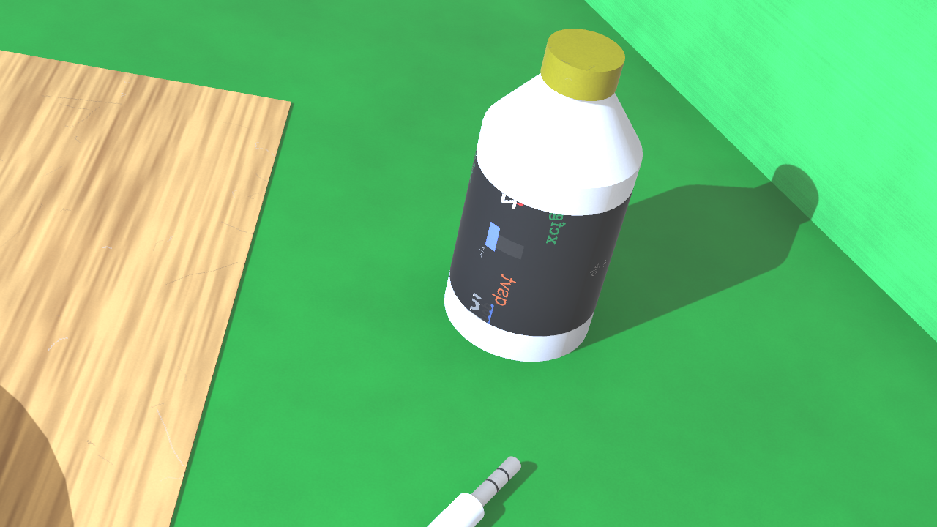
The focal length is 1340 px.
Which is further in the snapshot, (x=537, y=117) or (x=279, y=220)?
(x=279, y=220)

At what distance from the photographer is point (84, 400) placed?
1.663 ft

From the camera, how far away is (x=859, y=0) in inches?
24.65

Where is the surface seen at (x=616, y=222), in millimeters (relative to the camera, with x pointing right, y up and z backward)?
(59, 16, -535)

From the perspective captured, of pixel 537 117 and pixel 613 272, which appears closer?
pixel 537 117

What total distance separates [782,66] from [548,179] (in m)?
0.225

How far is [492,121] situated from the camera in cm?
52.5

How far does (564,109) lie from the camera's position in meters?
0.506

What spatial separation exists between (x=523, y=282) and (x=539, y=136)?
6.4cm

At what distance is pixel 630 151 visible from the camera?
522 mm

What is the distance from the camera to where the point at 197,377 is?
20.70 inches

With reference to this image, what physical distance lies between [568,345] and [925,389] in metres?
0.165

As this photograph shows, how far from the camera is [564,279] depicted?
540mm

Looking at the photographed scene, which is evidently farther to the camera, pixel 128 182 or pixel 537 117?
pixel 128 182

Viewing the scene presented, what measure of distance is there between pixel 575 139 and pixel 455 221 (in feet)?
0.446

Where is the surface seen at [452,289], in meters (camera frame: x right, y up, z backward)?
(-0.007, -0.011, -0.573)

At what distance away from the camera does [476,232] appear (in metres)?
0.542

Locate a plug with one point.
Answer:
[474,503]
